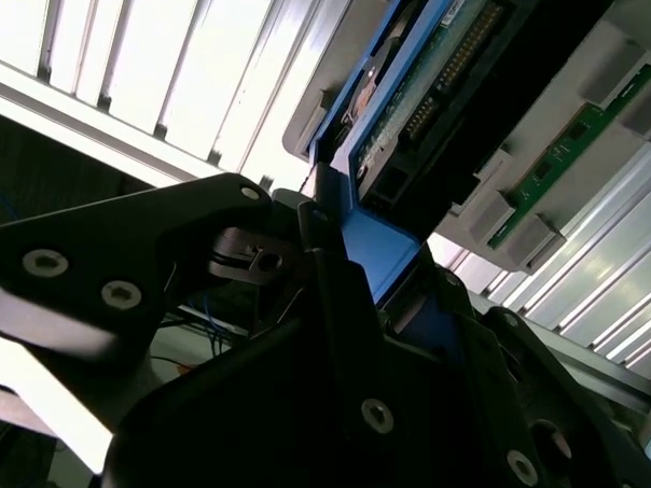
(1) Which is nearest the camera out of the blue rail located at (375, 254) and the spot at pixel (513, 389)?
Solution: The spot at pixel (513, 389)
(2) Which is nearest the camera out of the spot at pixel (407, 362) and the spot at pixel (121, 475)?
Solution: The spot at pixel (121, 475)
(3) Which is nearest the camera out of the spot at pixel (181, 87) and the spot at pixel (158, 242)?
Solution: The spot at pixel (158, 242)
